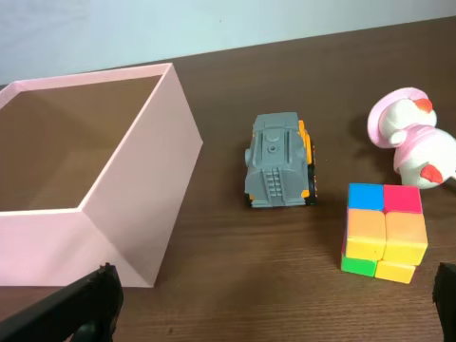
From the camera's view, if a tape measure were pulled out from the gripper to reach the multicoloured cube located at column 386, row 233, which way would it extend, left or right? Right
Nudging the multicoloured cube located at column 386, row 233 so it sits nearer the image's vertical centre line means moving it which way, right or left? Left
